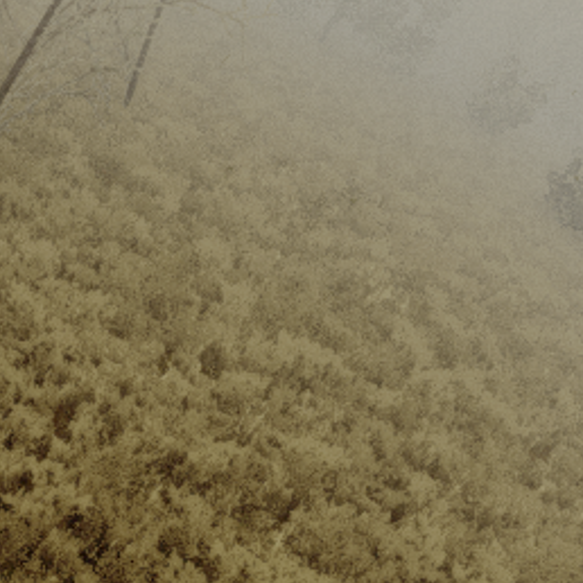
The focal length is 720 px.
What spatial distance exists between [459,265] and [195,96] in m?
6.84

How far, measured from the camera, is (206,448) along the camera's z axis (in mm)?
6496

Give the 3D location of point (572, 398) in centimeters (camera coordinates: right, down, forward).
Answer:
(378, 142, 1083)

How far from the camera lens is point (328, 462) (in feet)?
23.0

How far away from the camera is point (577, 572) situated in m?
7.09

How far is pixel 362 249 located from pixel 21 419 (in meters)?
8.19

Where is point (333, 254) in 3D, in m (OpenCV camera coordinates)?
(0.61, -0.66, 12.06)

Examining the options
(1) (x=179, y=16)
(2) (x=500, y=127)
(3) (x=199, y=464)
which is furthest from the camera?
(2) (x=500, y=127)

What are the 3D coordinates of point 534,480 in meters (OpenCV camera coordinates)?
(2.85, 2.23, 9.52)

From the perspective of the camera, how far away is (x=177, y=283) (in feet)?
28.0

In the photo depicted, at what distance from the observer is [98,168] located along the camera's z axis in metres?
11.4

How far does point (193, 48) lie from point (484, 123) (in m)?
15.2

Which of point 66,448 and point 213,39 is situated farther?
point 213,39

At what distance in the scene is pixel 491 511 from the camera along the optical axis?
804 centimetres

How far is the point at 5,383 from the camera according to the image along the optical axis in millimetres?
6214

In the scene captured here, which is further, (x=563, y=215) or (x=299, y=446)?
(x=563, y=215)

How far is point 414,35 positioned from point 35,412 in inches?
1350

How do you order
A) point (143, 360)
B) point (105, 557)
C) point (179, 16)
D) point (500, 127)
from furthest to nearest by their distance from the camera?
point (500, 127)
point (179, 16)
point (143, 360)
point (105, 557)

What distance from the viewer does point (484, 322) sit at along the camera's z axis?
41.5 feet

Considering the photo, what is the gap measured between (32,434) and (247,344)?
3.05m

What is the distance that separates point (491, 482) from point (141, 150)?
7.37m

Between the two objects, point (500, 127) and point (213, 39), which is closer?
point (213, 39)
